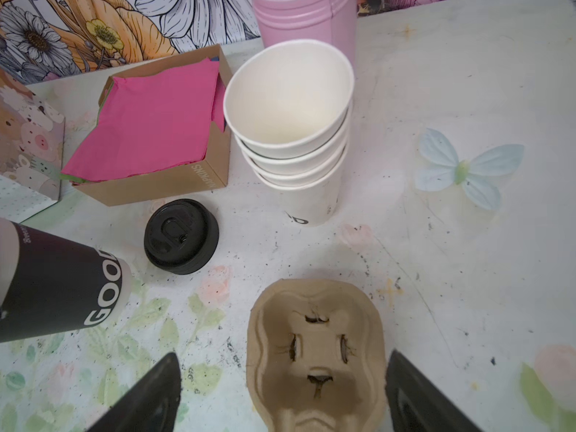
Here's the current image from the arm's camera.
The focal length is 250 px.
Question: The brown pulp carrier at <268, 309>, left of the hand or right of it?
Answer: left

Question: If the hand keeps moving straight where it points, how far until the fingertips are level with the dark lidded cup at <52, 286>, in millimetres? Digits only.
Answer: 73

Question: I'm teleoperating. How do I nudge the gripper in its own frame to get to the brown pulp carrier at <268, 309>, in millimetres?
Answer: left 14, down 71 and forward 97

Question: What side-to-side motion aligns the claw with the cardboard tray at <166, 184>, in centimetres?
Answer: left 16.4

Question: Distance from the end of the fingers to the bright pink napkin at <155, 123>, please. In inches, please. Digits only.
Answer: 15.3

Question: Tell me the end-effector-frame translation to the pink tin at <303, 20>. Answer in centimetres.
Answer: right 1.6, up 14.1 and forward 21.0

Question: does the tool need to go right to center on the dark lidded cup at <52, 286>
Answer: no

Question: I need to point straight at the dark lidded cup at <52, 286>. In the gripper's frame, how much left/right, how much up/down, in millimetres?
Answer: left 164 and down 27

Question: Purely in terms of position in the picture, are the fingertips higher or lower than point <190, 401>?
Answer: higher

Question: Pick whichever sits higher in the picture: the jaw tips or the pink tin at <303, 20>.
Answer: the pink tin at <303, 20>

